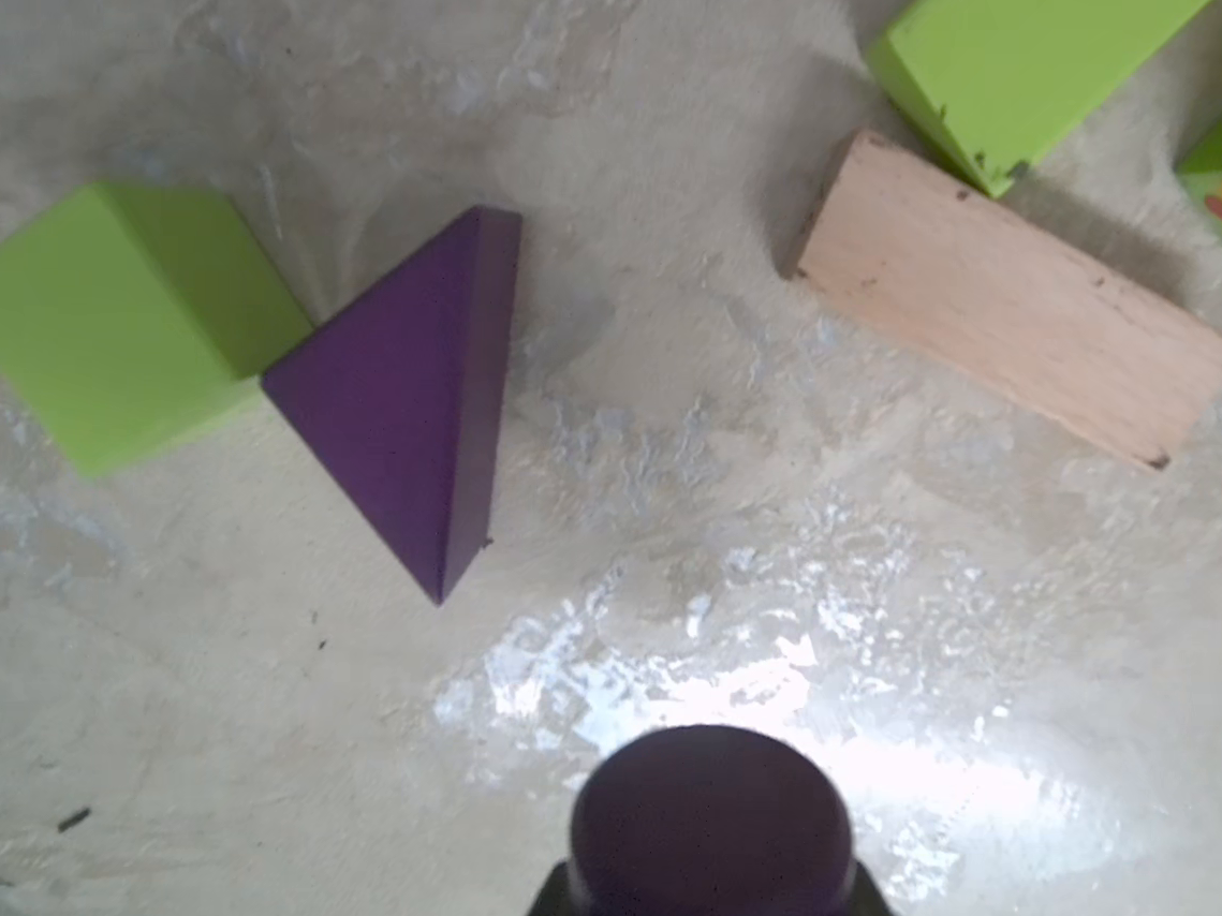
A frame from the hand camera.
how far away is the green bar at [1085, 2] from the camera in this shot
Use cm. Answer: roughly 10.4 cm
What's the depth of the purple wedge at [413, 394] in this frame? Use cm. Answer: roughly 10.5 cm
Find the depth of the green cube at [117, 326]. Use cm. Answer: roughly 10.1 cm
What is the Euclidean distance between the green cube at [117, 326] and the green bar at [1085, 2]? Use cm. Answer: roughly 14.5 cm
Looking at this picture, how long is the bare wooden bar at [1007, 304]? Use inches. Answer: roughly 2.9 in
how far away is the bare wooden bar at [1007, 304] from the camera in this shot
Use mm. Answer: roughly 117 mm
